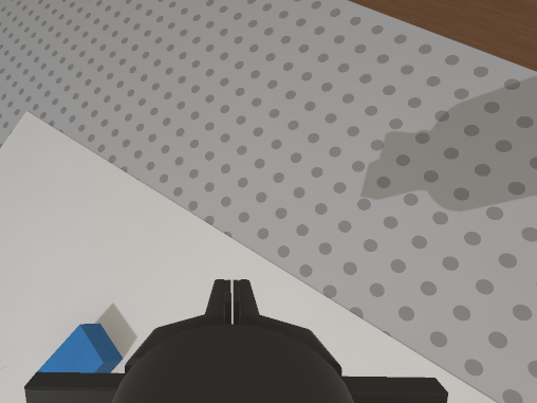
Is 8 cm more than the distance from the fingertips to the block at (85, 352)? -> no
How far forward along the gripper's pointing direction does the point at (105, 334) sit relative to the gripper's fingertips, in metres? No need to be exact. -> Something like 0.12 m.
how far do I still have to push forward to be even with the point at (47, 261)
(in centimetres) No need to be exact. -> Still 18 cm.
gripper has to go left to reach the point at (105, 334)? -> yes
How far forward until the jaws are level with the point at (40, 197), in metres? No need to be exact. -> Something like 0.22 m.
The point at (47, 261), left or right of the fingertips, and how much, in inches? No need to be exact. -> Estimate: 7 in left.
